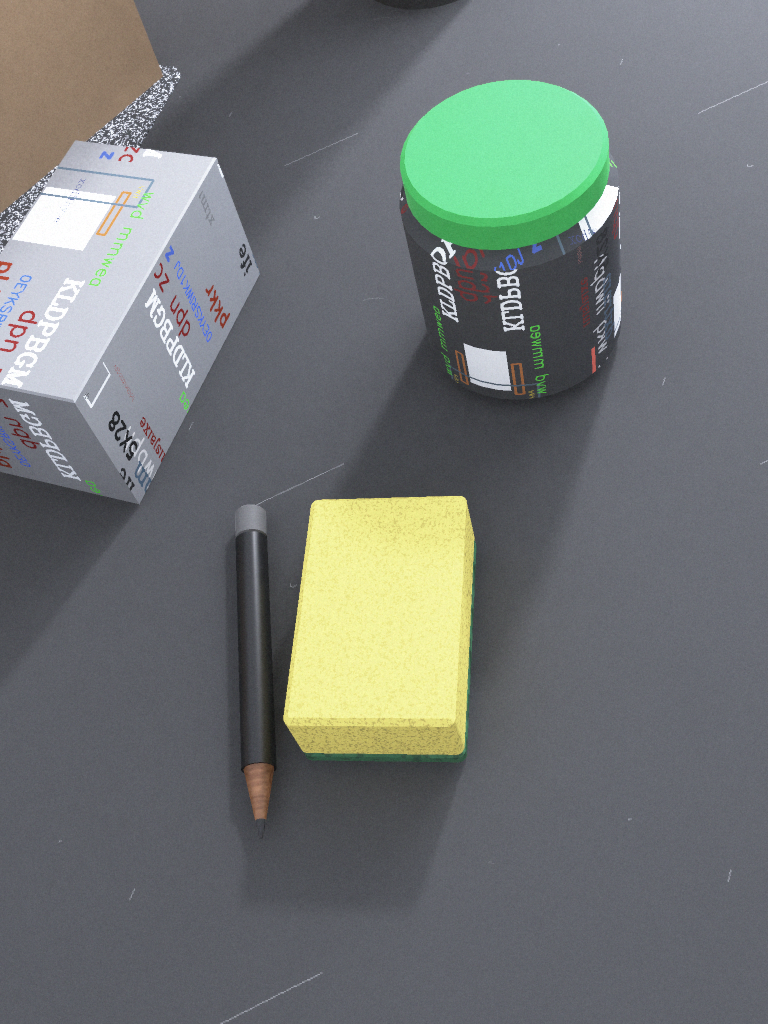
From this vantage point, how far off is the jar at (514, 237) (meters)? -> 0.414 metres
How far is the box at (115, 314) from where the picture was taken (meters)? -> 0.459 metres
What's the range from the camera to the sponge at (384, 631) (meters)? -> 0.407 metres
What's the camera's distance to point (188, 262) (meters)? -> 0.493 metres
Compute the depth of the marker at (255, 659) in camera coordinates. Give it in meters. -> 0.436 metres
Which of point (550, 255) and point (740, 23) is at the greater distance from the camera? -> point (740, 23)
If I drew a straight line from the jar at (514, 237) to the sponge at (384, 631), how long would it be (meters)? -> 0.140 metres
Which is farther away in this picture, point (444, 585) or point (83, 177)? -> point (83, 177)
